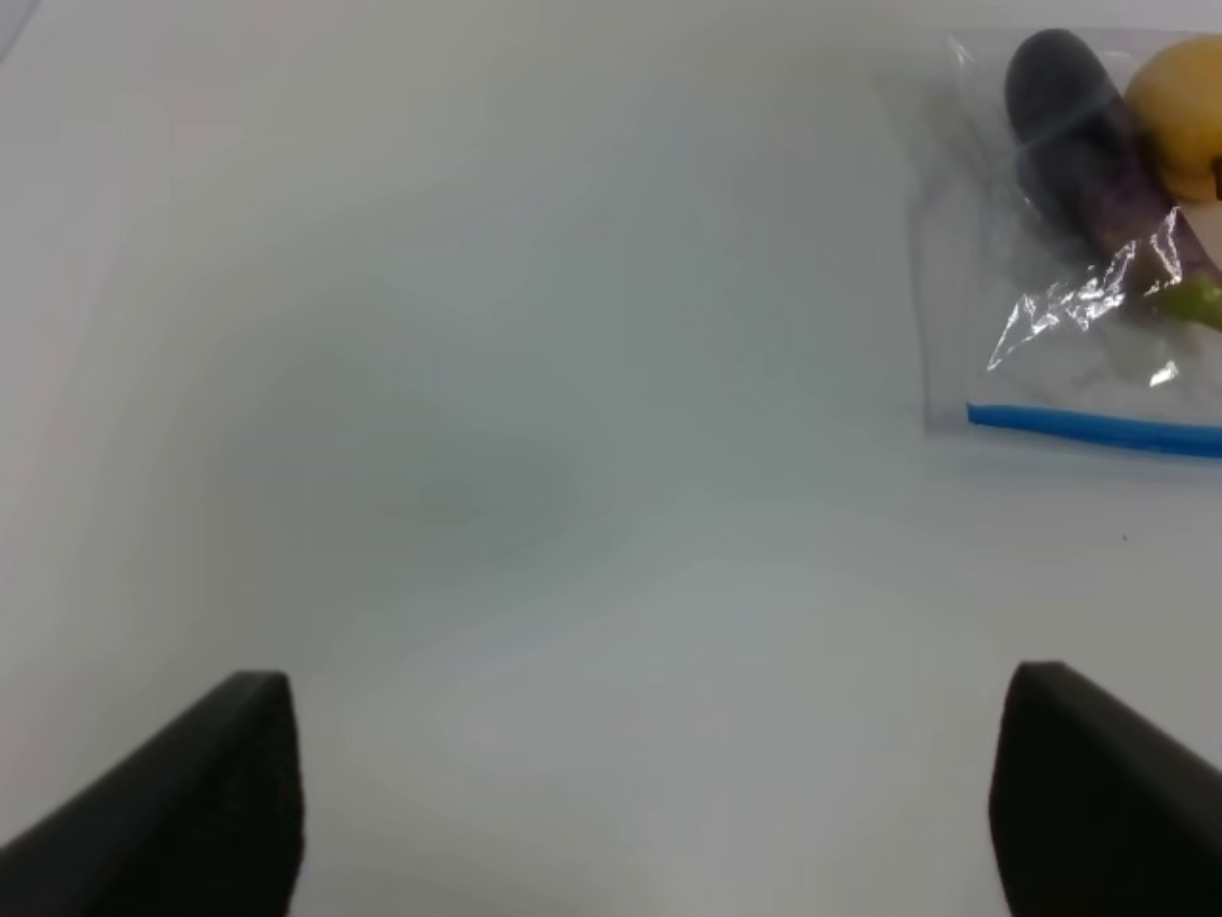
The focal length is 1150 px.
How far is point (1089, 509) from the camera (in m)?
0.418
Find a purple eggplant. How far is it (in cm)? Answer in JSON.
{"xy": [1083, 163], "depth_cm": 52.6}
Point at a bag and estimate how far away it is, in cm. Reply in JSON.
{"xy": [1093, 256], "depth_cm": 50.2}
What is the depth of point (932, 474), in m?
0.425
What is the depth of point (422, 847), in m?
0.334
